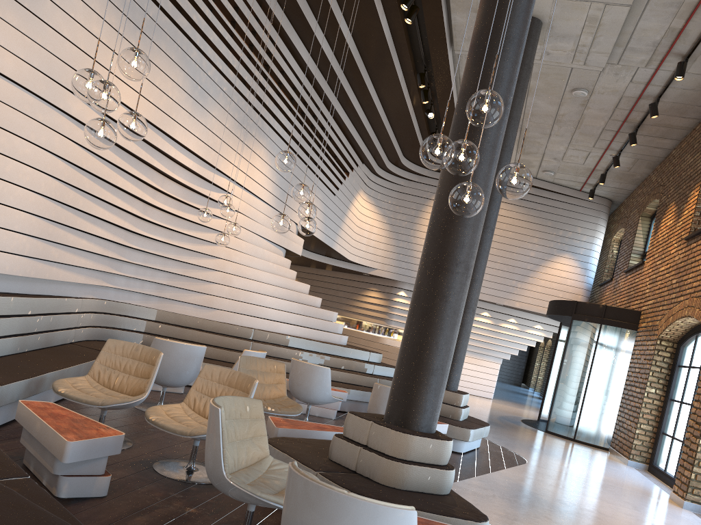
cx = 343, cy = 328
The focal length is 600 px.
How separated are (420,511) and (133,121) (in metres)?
2.77

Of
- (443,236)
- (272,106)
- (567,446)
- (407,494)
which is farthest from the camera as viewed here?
(567,446)

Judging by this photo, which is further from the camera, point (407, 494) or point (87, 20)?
point (87, 20)

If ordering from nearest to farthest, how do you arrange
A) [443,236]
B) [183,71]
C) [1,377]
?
[443,236]
[1,377]
[183,71]

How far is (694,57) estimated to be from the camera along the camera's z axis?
8.66 metres

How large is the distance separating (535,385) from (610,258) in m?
11.8

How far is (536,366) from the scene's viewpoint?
30099 mm

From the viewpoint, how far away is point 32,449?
12.0ft

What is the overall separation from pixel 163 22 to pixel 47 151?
1963mm

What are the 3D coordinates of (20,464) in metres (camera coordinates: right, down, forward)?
(-2.03, 0.86, 3.80)

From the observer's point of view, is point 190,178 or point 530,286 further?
point 530,286

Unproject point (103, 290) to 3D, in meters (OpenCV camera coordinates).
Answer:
(-3.03, -0.47, 7.62)

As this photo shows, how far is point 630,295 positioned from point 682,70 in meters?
5.45

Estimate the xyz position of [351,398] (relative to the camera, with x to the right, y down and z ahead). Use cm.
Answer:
(12, 105, 890)

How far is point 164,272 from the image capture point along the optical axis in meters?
8.19

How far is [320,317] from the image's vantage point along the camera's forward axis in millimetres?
10186

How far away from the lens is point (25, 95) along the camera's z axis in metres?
4.64

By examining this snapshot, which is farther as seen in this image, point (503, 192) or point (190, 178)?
point (190, 178)

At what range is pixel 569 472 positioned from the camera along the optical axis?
8157 mm

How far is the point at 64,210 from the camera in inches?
218

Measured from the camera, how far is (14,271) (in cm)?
502

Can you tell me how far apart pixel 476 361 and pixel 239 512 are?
48.6 ft

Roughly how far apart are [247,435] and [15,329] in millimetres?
2933
